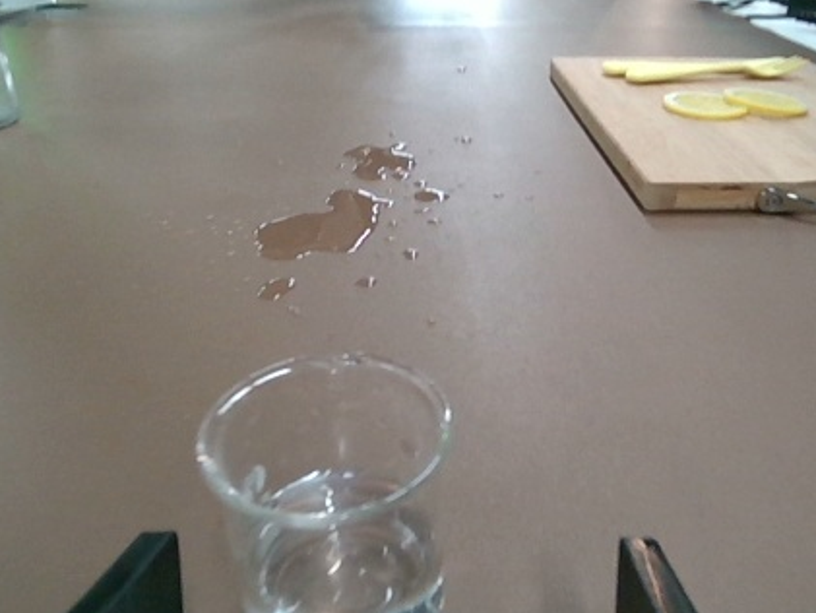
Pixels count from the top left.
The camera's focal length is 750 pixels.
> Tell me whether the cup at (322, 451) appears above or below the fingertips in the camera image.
above
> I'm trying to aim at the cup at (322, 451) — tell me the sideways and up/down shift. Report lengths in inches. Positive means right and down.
(-1.0, -0.2)
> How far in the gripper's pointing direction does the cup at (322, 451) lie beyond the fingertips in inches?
2.1
